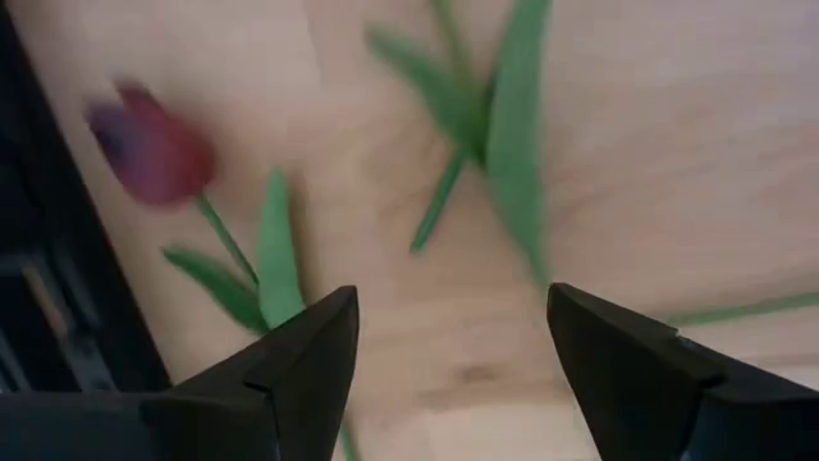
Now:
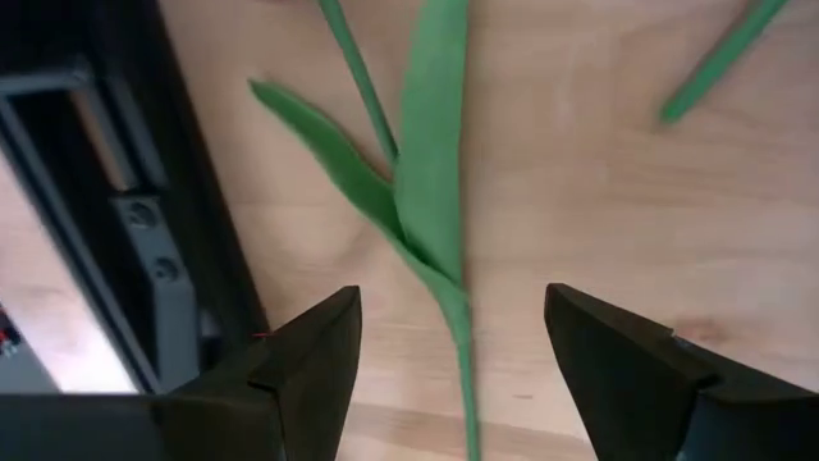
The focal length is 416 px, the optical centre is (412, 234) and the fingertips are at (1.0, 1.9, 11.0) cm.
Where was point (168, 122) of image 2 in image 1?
[101, 281]
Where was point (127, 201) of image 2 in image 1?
[69, 344]
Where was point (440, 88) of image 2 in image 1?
[282, 247]
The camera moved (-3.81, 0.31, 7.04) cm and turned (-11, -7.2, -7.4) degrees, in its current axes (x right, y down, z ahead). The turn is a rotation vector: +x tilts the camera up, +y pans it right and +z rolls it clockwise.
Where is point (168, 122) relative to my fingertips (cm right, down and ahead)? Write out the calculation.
In image 1: (101, 281)
Lens distortion: small
Without the rotation = (101, 281) rotated by (11, 7.2, 7.4) degrees = (176, 166)
Parallax in y = 166 - 122 = 44 px
Pixels from centre = 166 - 234 = -68 px
Depth = (focal length * move down - pixels from centre * move ahead) / parallax = (416 * 0.31 - (-68) * 7.04) / 44 = (128.96 - (-478.72)) / 44 = 607.68 / 44 = 13.8 cm
Right of the camera = (x - centre x) * depth / focal length = (168 - 412) * 13.8 / 416 = -8.1 cm
Down from the camera = (y - centre y) * depth / focal length = (122 - 234) * 13.8 / 416 = -3.7 cm
Offset = (right, down, depth) - fingertips = (-8.1, -3.7, 13.8) - (1.0, 1.9, 11.0) = (-9.1, -5.6, 2.8) cm
Would the fingertips close on that exact spot? no
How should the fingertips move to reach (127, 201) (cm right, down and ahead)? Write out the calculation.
In image 1: (69, 344)
Lens distortion: small, but there's too little parallax to triangulate reliably
Depth ~ 13.7 cm
Right of the camera = (x - centre x) * depth / focal length = (127 - 412) * 13.7 / 416 = -9.4 cm
Down from the camera = (y - centre y) * depth / focal length = (201 - 234) * 13.7 / 416 = -1.1 cm
Offset = (right, down, depth) - fingertips = (-9.4, -1.1, 13.7) - (1.0, 1.9, 11.0) = (-10.4, -3.0, 2.7) cm
Would the fingertips close on that exact spot? no
